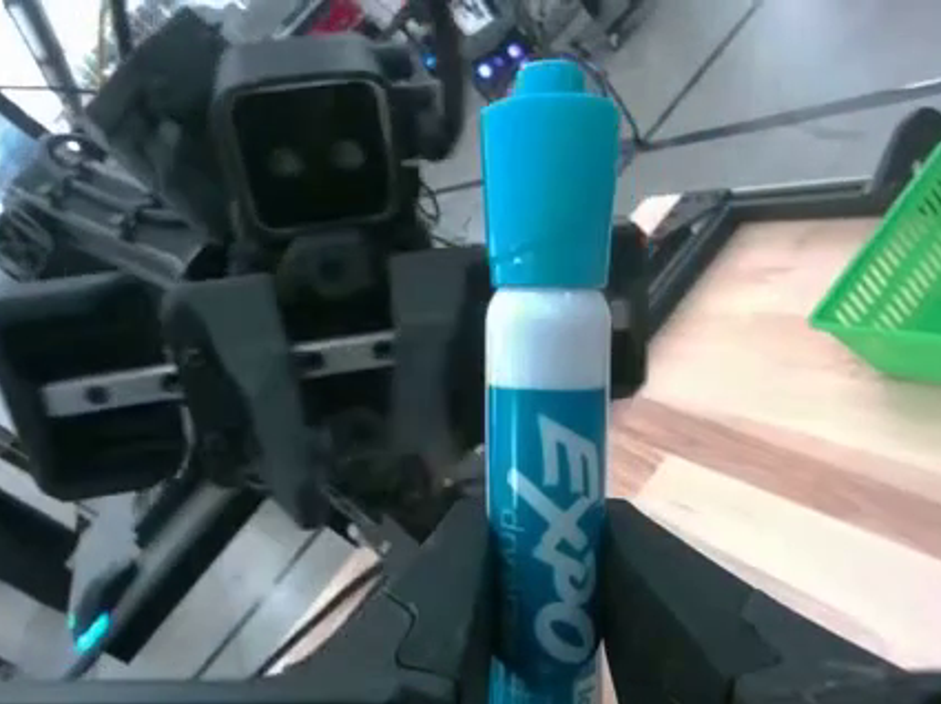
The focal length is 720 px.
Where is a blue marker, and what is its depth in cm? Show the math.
Position in the image: (547, 129)
Endpoints: (488, 429), (605, 429)
Span in pixels = 605 − 488 = 117 px
Real span ≈ 1.5 cm
Distance = focal length × real span ÷ span in pixels = 720 × 1.5 ÷ 117 = 9.2 cm
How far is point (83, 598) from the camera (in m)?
0.98
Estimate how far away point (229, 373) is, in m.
0.18
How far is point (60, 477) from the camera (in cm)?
20.8
